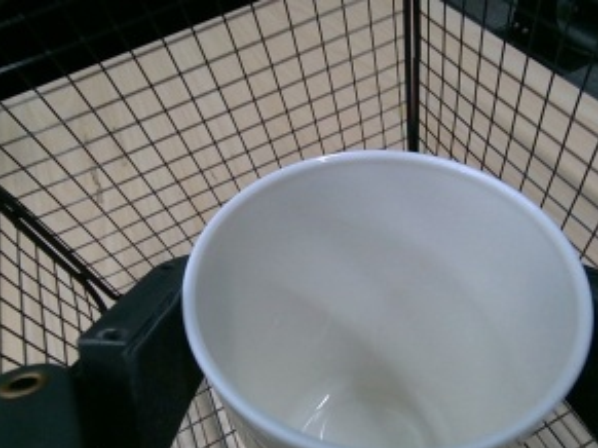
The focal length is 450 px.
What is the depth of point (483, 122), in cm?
30.3
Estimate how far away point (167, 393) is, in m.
0.072
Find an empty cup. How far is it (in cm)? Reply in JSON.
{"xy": [387, 317], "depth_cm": 11.9}
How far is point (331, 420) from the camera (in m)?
0.130
